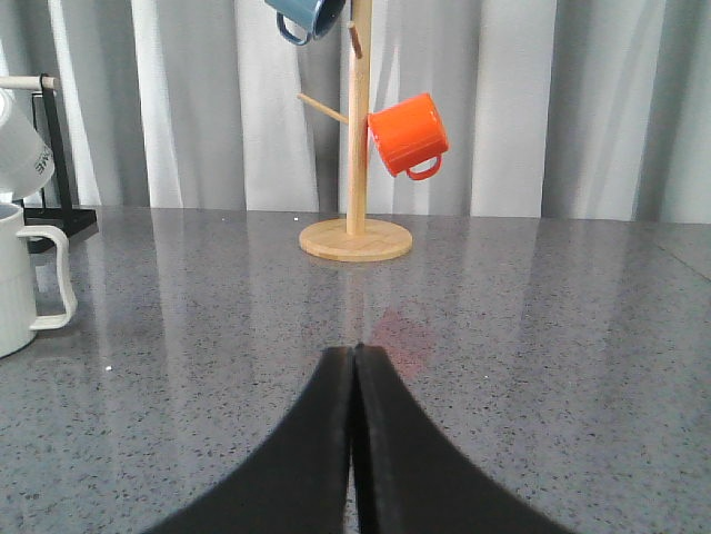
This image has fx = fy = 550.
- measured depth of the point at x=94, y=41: 0.73 m
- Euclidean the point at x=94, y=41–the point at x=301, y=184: 0.33 m
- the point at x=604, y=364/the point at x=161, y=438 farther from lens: the point at x=604, y=364
